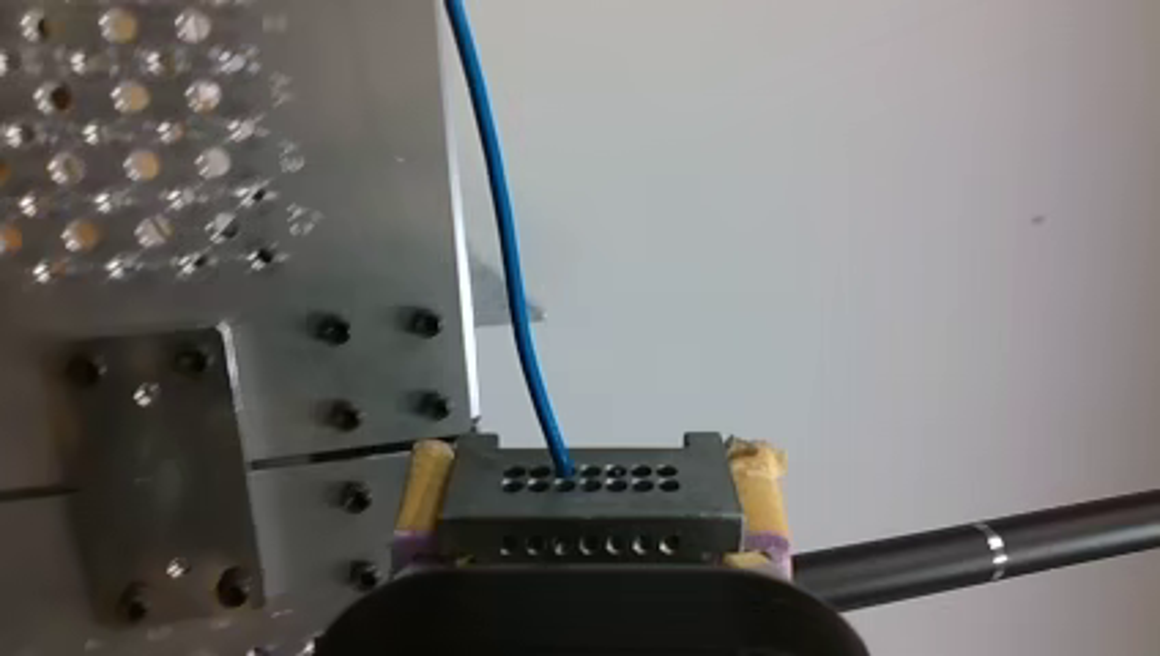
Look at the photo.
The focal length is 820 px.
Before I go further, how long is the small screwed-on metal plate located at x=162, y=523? about 95 mm
